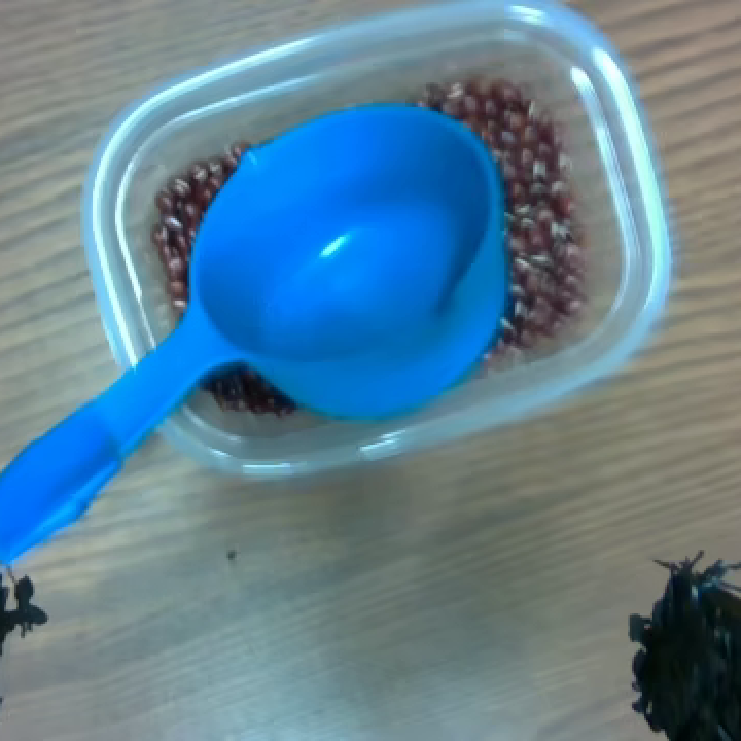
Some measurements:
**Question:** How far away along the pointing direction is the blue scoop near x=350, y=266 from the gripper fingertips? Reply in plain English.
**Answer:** 141 millimeters along the approach axis.

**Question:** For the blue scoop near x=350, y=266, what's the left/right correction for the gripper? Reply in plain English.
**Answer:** Maybe 5 millimeters to the right.

